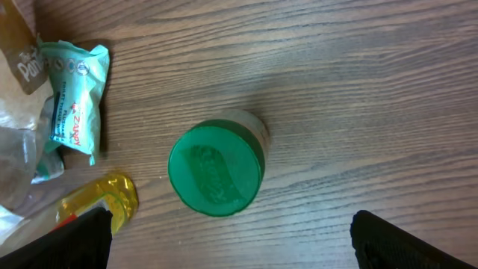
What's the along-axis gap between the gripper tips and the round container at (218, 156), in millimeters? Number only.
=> 66
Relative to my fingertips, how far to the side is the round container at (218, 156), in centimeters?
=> left 1.2
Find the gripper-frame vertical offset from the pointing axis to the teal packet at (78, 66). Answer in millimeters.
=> up 34
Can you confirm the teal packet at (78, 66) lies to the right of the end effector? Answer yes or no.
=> No.
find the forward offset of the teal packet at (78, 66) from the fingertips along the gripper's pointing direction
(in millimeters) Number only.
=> 162
